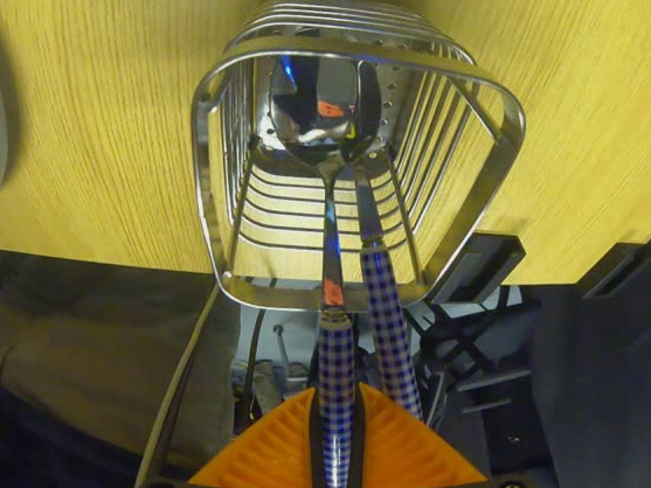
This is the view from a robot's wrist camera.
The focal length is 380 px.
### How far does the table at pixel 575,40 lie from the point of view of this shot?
~140 mm.

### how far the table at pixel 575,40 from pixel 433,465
~222 mm.

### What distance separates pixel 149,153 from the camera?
~204 mm.

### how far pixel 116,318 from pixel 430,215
~328 mm.

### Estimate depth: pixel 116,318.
~354 mm.

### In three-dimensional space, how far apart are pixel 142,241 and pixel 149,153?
~95 mm.

